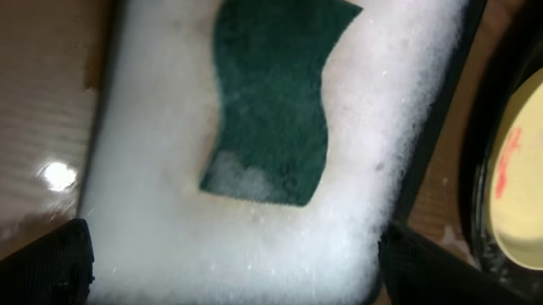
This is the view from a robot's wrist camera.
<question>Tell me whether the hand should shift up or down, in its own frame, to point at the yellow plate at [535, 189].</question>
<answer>Down.</answer>
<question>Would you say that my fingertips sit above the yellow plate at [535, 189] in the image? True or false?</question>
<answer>False.</answer>
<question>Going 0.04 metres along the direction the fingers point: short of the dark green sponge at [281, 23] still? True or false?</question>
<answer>True.</answer>
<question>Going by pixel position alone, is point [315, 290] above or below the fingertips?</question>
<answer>Below.</answer>
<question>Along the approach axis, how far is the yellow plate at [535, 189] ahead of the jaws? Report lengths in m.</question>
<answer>Around 0.168 metres.</answer>
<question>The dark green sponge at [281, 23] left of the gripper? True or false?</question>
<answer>False.</answer>
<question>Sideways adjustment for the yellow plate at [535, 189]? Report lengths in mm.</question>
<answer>Right: 252 millimetres.</answer>
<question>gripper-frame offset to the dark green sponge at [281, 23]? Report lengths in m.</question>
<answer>Right: 0.023 metres / up: 0.035 metres / forward: 0.108 metres.</answer>
